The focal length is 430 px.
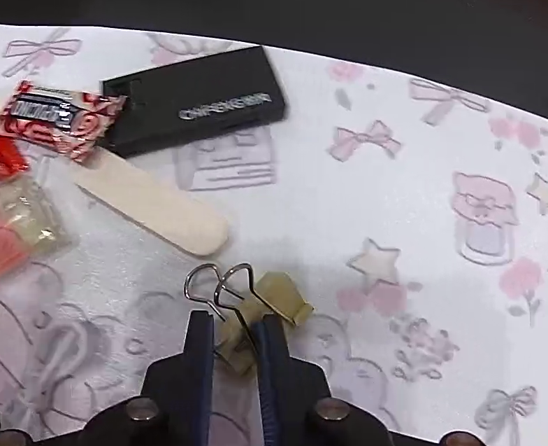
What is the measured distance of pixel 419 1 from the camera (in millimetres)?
195

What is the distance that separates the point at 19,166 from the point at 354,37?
0.155 meters

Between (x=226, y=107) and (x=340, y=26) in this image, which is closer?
(x=226, y=107)

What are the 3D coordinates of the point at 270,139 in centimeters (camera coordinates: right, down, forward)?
(-0.1, -3.2, 16.3)

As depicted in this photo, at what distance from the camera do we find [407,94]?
17.5 cm

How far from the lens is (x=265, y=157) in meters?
0.160

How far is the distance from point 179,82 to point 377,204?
0.087m

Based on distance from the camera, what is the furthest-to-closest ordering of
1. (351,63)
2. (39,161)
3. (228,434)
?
1. (351,63)
2. (39,161)
3. (228,434)

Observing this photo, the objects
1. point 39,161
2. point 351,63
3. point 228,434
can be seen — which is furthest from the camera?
point 351,63

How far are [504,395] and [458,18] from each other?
18.0 cm

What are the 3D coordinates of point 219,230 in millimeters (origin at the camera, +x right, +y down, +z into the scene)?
(-19, 3, 147)

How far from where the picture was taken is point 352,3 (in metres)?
0.189

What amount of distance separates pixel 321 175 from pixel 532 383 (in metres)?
0.122

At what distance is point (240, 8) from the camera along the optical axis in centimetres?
18.2

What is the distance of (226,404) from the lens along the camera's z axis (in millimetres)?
134

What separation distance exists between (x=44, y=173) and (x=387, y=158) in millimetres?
135

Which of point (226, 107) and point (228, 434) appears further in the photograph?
point (226, 107)

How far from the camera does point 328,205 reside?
15.7cm

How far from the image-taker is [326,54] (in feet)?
0.583

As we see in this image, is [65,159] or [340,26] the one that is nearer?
[65,159]

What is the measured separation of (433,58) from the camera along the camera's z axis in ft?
0.600

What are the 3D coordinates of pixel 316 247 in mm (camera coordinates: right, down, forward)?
(15, 9, 152)
